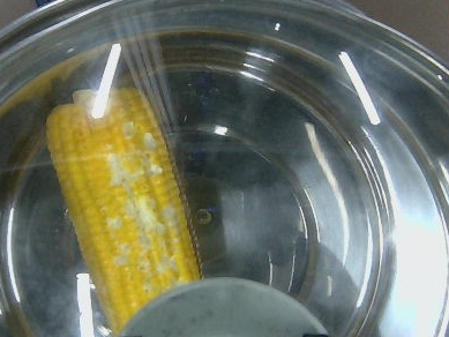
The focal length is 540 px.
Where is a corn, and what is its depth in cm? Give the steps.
Location: (122, 206)
Endpoints: (70, 220), (177, 183)
Size in pixels = sqrt((177 - 70)^2 + (220 - 183)^2) = 113 px
Physical size ≈ 5.0 cm
Distance = focal length * physical size / size in pixels = 540 * 5.0 / 113 = 23.9 cm
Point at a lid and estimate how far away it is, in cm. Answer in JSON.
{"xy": [388, 193], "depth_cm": 24.7}
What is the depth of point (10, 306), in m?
0.242
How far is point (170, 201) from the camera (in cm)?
23.8
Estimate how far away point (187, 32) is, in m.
0.206
